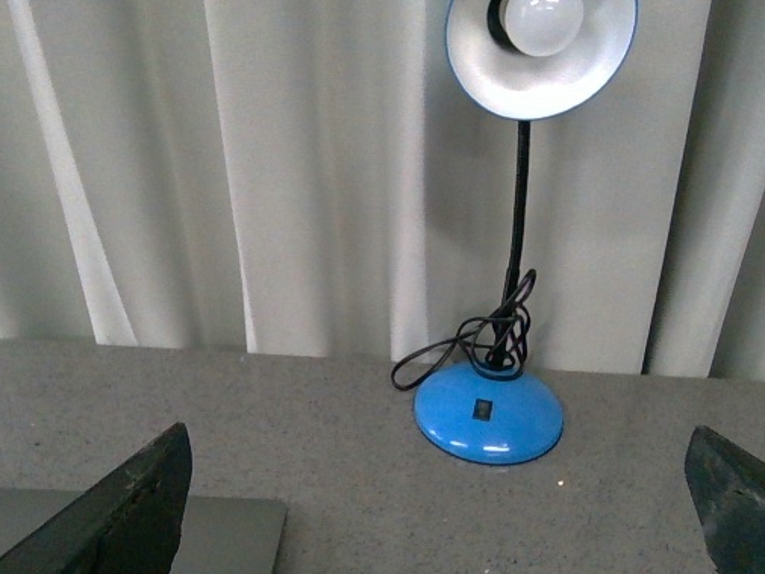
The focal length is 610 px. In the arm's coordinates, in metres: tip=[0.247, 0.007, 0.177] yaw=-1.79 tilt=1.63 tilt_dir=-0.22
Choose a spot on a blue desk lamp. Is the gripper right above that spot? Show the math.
Blue desk lamp: at (540, 26)
Spot straight below the gripper: below the image
Gap right in the image ≈ 0.093 m
Gap up in the image ≈ 0.328 m
Image right, in the arm's axes = (cos(yaw), sin(yaw)) = (cos(-1.79), sin(-1.79)) = (-0.217, -0.976)
Image up, in the arm's axes = (-sin(yaw), cos(yaw)) = (0.976, -0.217)
Move = gap right · image right + gap up · image up = 0.093 · (-0.217, -0.976) + 0.328 · (0.976, -0.217) = (0.300, -0.162) m
Target = tip + move = (0.247, 0.007) + (0.300, -0.162) = (0.547, -0.155) m
Length of the move = √(0.300² + (-0.162)²) = 0.341 m
Lined up (within 0.02 m)? 0.341 ≥ 0.02, so no
